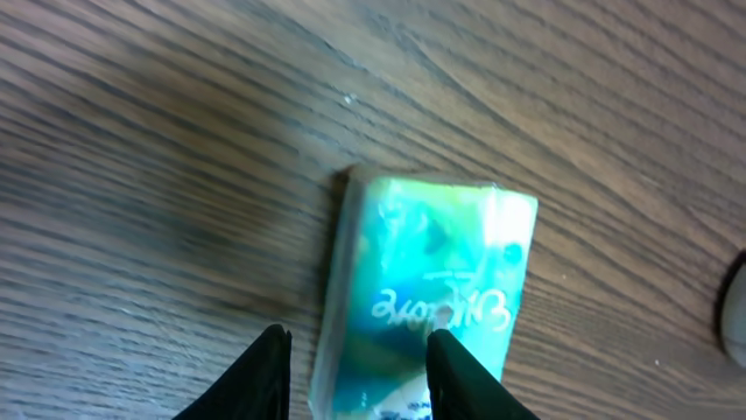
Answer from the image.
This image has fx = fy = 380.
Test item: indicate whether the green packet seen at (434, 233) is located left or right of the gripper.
Right, I think.

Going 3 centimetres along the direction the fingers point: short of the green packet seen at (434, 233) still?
No

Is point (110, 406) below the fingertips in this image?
Yes.

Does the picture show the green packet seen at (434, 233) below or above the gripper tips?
The green packet seen at (434, 233) appears above the gripper tips in the picture.

